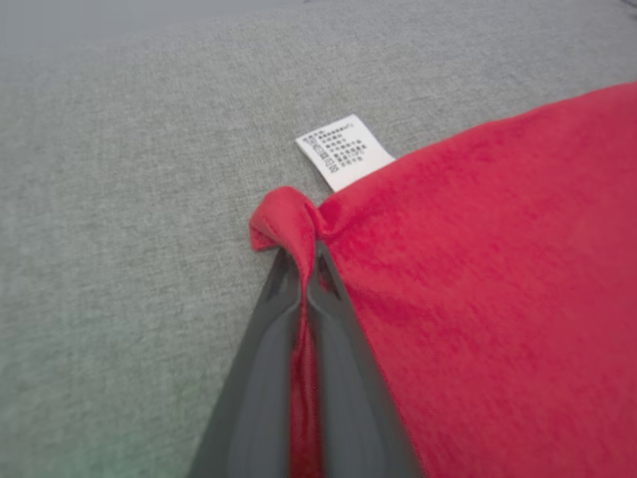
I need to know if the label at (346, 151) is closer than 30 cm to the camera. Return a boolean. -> True
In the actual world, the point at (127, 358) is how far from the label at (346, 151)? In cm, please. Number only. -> 9.4
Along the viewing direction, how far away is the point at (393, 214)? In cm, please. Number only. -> 11.2
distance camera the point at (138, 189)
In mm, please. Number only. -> 108
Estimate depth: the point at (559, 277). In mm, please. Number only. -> 101
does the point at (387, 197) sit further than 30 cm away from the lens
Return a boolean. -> False
